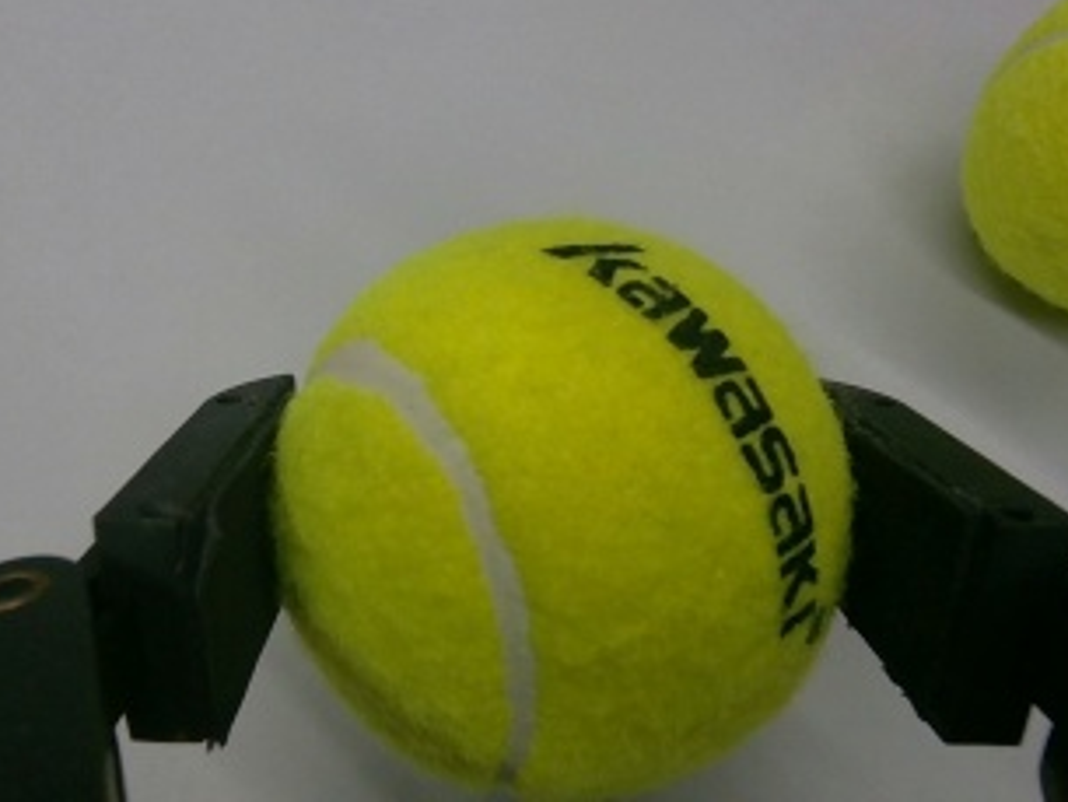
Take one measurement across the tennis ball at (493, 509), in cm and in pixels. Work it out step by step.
Real size ~ 5.0 cm
Opposite edges: (278, 509), (849, 509)
Size in pixels = 849 - 278 = 571 px
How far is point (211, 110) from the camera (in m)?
0.184
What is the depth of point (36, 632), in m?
0.057
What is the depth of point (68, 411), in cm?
15.1
